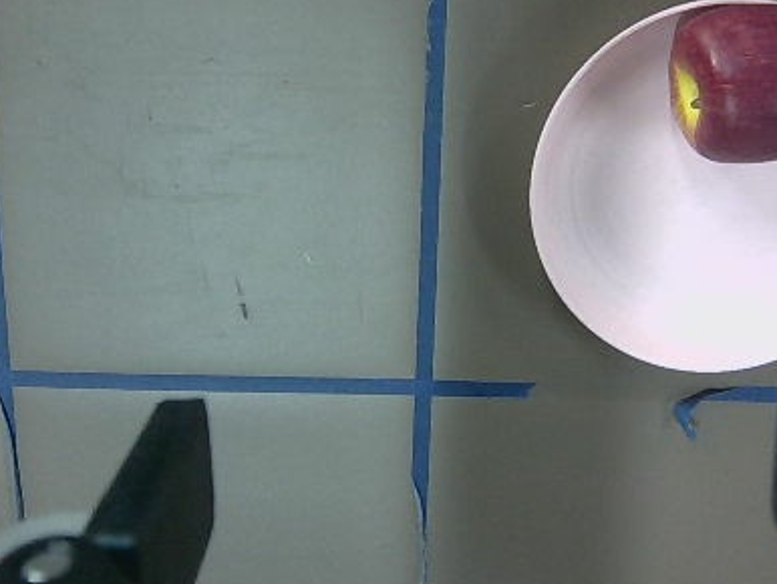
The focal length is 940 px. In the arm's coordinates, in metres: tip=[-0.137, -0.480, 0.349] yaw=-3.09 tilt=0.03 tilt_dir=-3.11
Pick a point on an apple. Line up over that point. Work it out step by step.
Apple: at (757, 73)
Spot straight below the gripper: (442, 130)
Gap right in the image ≈ 0.137 m
Gap up in the image ≈ 0.035 m
Image right, in the arm's axes = (cos(yaw), sin(yaw)) = (cos(-3.09), sin(-3.09)) = (-0.999, -0.052)
Image up, in the arm's axes = (-sin(yaw), cos(yaw)) = (0.052, -0.999)
Move = gap right * image right + gap up * image up = 0.137 * (-0.999, -0.052) + 0.035 * (0.052, -0.999) = (-0.135, -0.042) m
Target = tip + move = (-0.137, -0.480) + (-0.135, -0.042) = (-0.272, -0.522) m
Distance to move = sqrt((-0.135)^2 + (-0.042)^2) = 0.141 m
Lined up before the move (within 0.02 m)? 0.141 >= 0.02, so no
